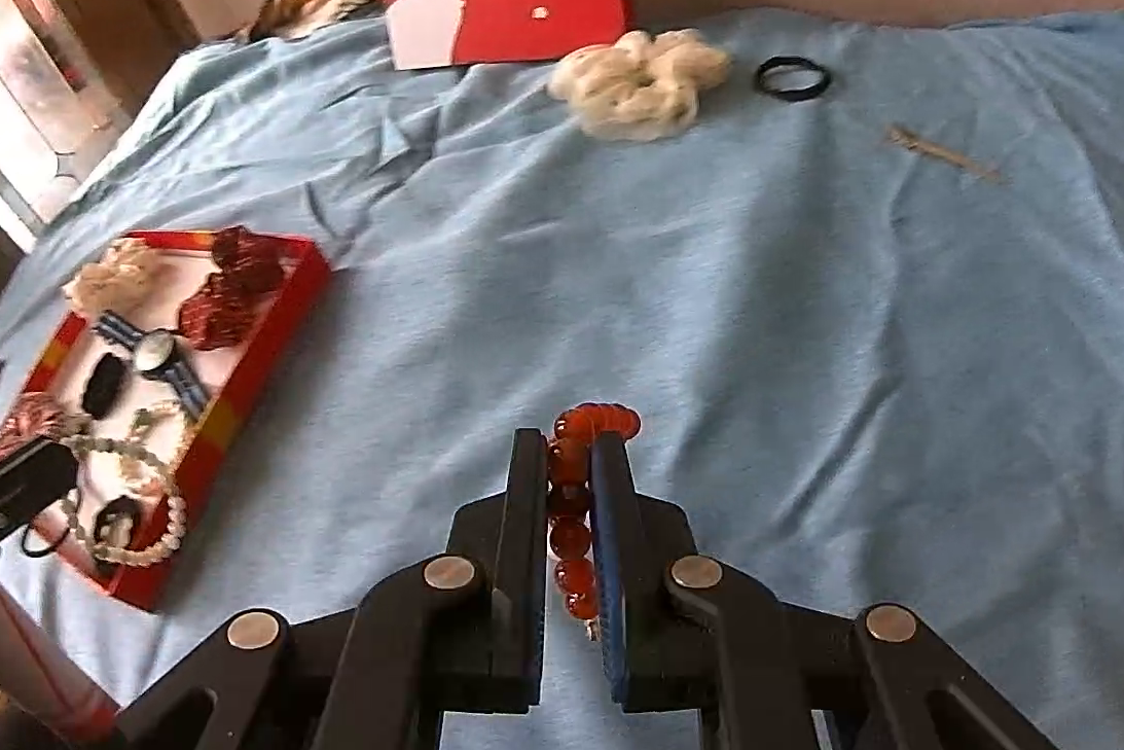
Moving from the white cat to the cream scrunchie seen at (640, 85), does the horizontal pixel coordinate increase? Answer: Yes.
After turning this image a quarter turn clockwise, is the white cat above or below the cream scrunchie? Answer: Above.
